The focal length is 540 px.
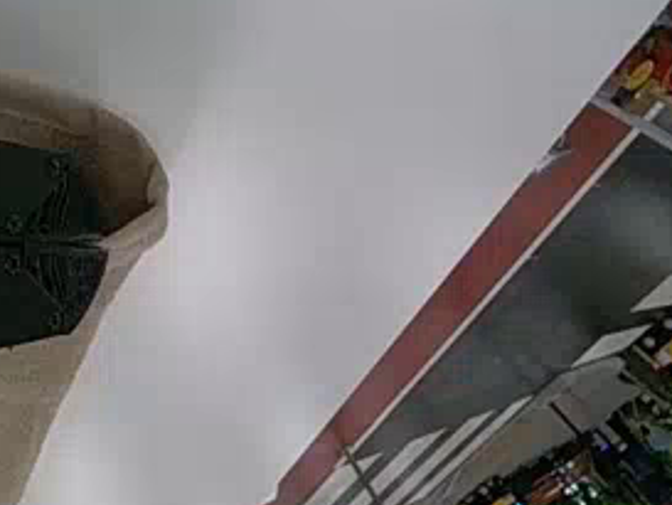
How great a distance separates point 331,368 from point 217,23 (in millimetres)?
400

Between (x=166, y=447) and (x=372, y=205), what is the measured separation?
297 mm

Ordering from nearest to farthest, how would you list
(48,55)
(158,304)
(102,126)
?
(48,55)
(102,126)
(158,304)

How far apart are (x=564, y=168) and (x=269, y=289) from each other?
2498 mm

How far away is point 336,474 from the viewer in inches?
162.09

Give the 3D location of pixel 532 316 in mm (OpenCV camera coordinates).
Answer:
(1439, 470, 4082)

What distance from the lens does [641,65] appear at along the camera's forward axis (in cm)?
131.0

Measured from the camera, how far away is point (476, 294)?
3.090m

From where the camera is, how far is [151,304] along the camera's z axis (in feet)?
1.107

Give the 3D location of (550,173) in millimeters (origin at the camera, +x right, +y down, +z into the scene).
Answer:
(979, -365, 2546)

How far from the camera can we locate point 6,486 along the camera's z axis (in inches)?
14.63

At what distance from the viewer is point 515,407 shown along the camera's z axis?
626.7cm

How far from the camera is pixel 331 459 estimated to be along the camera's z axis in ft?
12.497

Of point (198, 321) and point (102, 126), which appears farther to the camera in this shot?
point (198, 321)

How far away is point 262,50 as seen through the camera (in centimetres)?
25.4

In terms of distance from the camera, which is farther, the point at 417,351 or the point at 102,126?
the point at 417,351

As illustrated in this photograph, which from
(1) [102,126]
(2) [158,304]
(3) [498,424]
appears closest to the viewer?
(1) [102,126]

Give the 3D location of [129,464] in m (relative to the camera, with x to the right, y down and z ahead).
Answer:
(-0.189, 0.194, 0.473)

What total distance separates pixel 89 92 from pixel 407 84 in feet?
0.618

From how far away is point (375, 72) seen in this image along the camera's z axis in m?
0.306

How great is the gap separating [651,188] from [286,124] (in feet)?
12.609

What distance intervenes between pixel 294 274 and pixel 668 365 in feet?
29.426

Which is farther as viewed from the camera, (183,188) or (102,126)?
(183,188)
